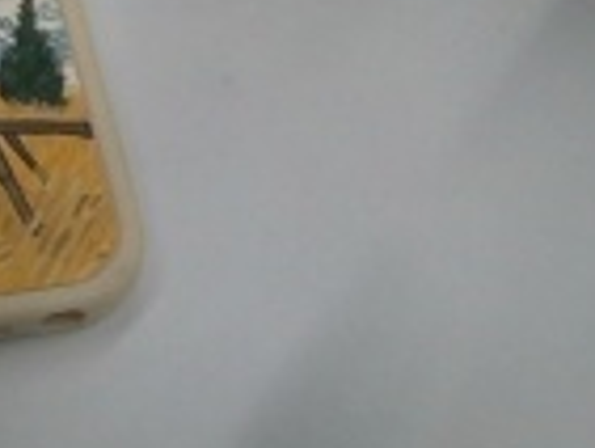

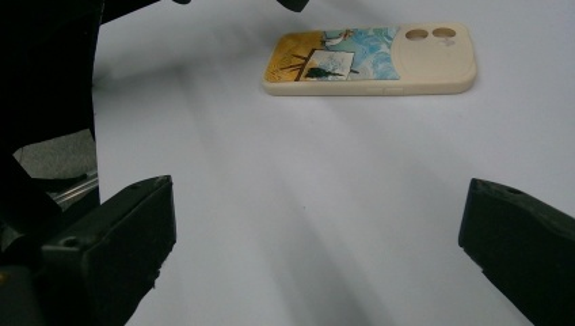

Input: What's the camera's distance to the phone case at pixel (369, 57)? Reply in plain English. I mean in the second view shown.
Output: The distance from the camera to the phone case at pixel (369, 57) is 24.3 cm.
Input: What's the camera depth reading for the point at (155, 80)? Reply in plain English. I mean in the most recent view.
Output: The camera sees the point at (155, 80) at a depth of 31.8 cm.
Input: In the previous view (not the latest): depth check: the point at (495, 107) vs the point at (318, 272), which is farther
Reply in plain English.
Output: Measured from the camera, the farther of the point at (495, 107) and the point at (318, 272) is the point at (495, 107).
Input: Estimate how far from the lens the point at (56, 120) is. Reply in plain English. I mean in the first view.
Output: The camera's distance to the point at (56, 120) comes out to 16.9 cm.
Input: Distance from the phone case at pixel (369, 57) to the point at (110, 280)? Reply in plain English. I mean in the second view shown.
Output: The vector from the point at (110, 280) to the phone case at pixel (369, 57) has a length of 23.7 cm.
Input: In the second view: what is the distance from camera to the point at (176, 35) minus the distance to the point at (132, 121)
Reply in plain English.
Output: Behind the point at (132, 121), at a greater camera distance, sits the point at (176, 35), by 8.5 cm.
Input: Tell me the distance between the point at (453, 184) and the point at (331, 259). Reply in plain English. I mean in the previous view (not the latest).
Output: The real-world distance between the point at (453, 184) and the point at (331, 259) is approximately 3.5 cm.
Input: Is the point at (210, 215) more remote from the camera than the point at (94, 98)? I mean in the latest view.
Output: no
